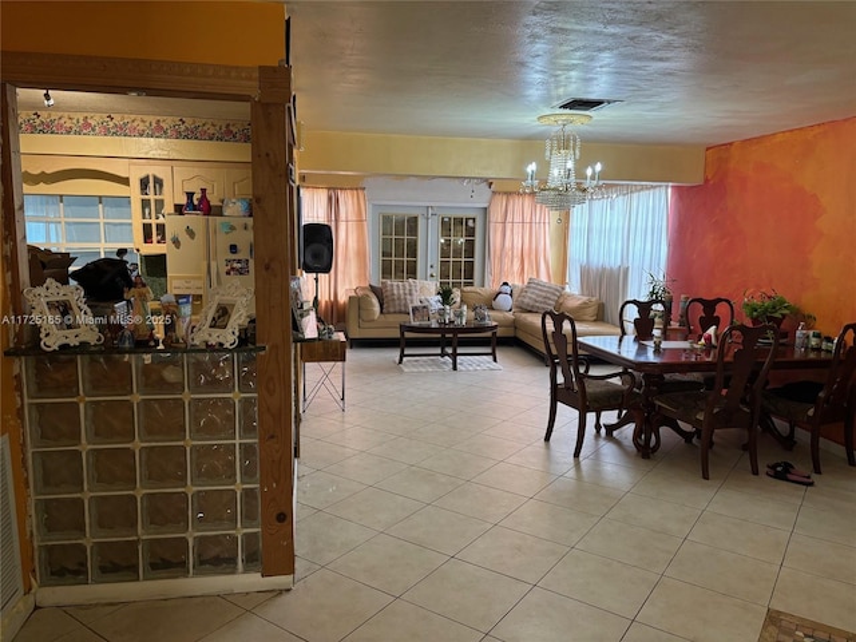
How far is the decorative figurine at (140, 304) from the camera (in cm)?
224.5
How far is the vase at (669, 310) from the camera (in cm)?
552.7
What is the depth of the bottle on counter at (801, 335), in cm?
409.4
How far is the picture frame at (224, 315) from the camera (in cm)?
222.1
